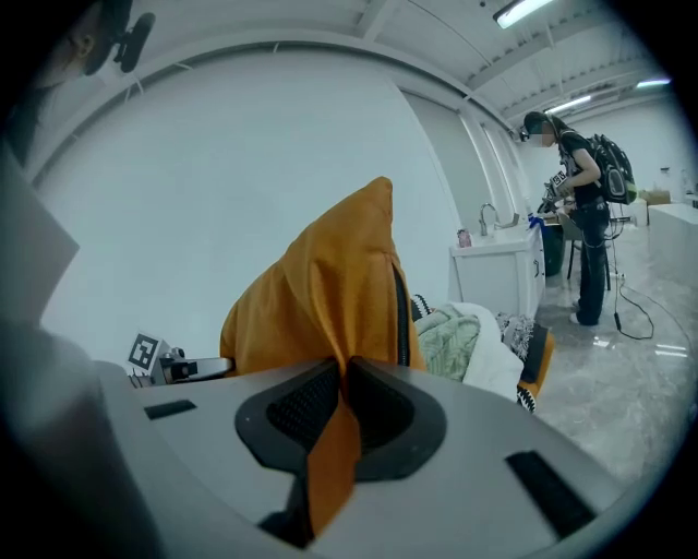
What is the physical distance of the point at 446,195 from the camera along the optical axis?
105.2cm

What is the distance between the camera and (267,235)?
647mm

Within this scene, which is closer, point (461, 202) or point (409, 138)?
point (409, 138)

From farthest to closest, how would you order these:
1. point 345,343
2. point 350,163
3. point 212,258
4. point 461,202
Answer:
point 461,202
point 350,163
point 212,258
point 345,343

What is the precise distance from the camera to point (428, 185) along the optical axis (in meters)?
0.982

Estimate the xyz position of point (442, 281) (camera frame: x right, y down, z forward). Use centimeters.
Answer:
(62.3, 2.8, 101.9)

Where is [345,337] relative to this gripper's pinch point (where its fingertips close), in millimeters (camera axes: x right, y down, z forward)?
(4, -11, 2)

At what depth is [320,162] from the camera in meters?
0.722

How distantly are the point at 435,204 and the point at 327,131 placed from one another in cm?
82.2

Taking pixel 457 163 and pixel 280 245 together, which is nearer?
pixel 280 245

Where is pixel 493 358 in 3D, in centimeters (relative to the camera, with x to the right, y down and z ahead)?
(46.5, 26.4, 39.7)

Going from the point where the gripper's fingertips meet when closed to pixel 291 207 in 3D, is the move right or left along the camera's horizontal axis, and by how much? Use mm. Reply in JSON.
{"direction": "left", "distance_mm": 251}

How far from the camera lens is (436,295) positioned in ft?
3.285

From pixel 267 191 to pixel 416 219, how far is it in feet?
2.708

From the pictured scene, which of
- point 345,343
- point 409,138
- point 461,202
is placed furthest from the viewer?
point 461,202

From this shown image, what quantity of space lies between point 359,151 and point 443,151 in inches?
48.78

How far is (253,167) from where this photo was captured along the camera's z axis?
60.9 centimetres

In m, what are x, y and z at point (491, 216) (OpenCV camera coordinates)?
(1.308, -0.556, 1.189)

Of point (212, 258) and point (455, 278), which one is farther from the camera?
point (455, 278)

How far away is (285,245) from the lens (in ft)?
2.214

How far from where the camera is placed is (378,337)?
0.360ft

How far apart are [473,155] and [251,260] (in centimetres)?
278.8

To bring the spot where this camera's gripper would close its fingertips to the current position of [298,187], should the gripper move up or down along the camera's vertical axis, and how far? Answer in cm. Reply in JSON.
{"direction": "up", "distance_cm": 46.9}

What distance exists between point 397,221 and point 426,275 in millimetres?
382

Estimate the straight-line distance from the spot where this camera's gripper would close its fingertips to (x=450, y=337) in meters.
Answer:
0.588

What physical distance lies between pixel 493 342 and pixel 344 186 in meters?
0.912

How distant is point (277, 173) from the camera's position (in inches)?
25.64
